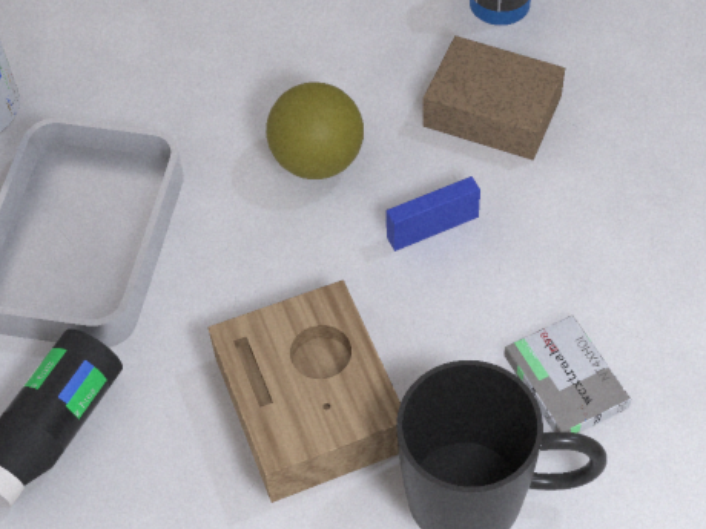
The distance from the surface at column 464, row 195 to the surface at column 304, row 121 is 4.6 inches.
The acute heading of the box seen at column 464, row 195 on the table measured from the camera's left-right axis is 25°.
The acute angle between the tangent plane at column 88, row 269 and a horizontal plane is 0°.
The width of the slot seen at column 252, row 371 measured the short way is 0.3 inches.
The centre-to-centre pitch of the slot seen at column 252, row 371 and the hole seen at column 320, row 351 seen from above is 1.7 inches.
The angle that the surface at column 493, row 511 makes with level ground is 87°.
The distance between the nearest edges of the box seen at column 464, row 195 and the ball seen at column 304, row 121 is 1.9 inches.
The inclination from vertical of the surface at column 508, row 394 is 2°.
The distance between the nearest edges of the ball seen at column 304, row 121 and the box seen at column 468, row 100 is 1.8 inches.
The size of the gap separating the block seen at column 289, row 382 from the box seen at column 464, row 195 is 2.2 inches.
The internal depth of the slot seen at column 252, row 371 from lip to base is 0.4 inches.
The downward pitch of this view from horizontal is 57°.
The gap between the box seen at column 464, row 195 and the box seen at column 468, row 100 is 2.0 inches.
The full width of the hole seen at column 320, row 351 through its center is 1.5 inches.
